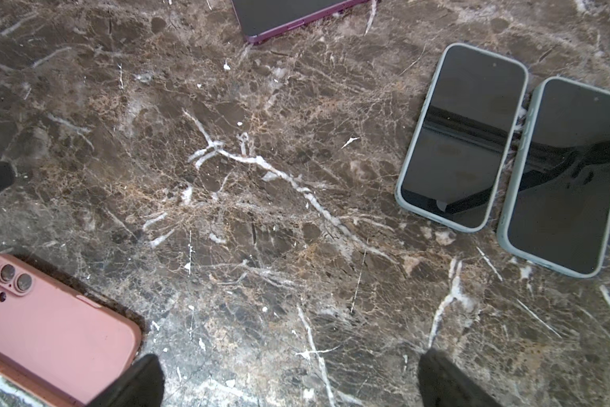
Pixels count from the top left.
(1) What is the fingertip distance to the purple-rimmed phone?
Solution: 0.292 meters
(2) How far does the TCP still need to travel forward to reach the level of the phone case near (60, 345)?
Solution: 0.090 meters
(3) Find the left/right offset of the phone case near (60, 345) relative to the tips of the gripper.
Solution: left 0.188 meters
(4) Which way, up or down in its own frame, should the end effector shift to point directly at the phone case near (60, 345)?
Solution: down
